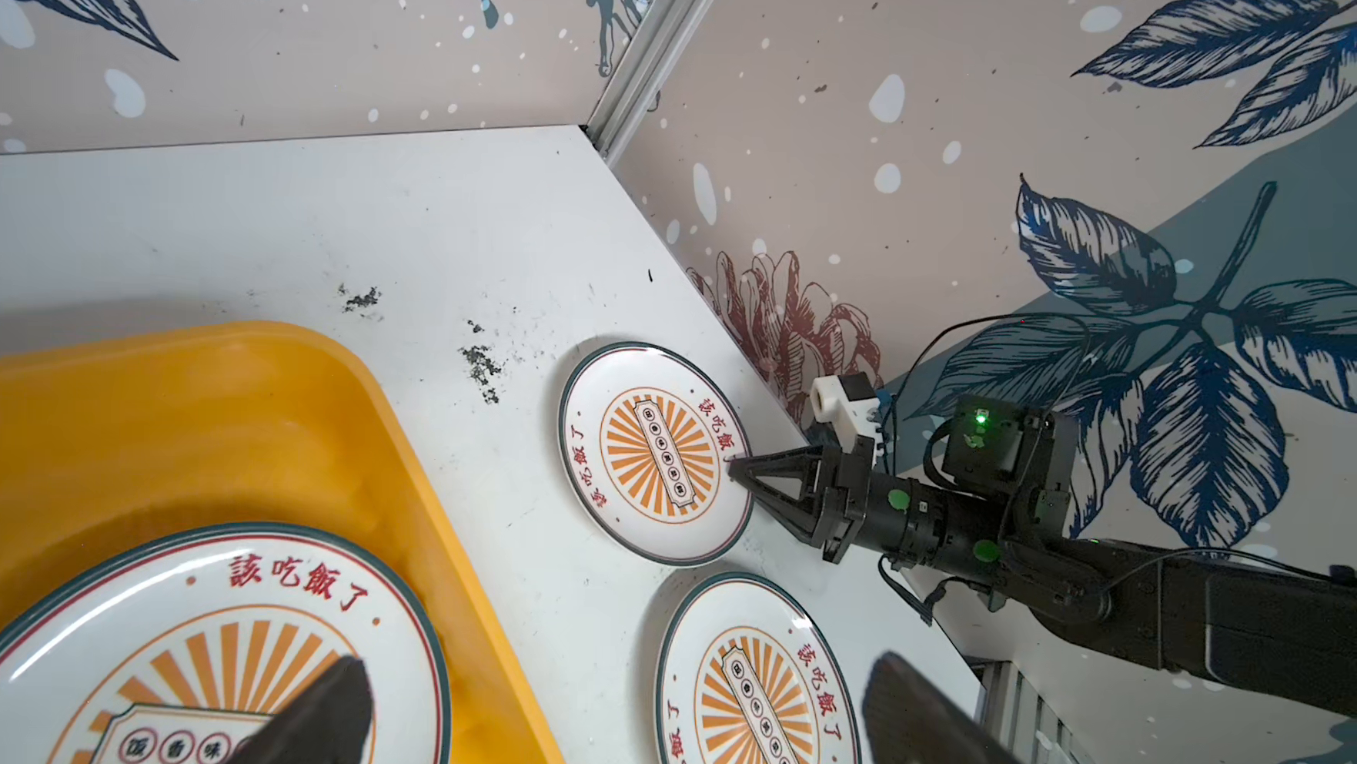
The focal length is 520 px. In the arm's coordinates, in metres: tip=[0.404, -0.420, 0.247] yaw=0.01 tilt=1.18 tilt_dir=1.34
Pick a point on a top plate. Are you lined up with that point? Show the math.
Top plate: pixel (651, 437)
Going straight down, the gripper lands at: (388, 752)
Error right in the picture ≈ 0.165 m
Error up in the picture ≈ 0.214 m
Picture right, in the arm's axes = (cos(yaw), sin(yaw)) = (cos(0.01), sin(0.01)) = (1.000, 0.010)
Picture up, in the arm's axes = (-sin(yaw), cos(yaw)) = (-0.010, 1.000)
Move = error right * picture right + error up * picture up = 0.165 * (1.000, 0.010) + 0.214 * (-0.010, 1.000) = (0.163, 0.216) m
Goal = tip + move = (0.404, -0.420) + (0.163, 0.216) = (0.567, -0.204) m
Distance to move = sqrt(0.163^2 + 0.216^2) = 0.271 m
Lined up (within 0.02 m)? 0.271 >= 0.02, so no
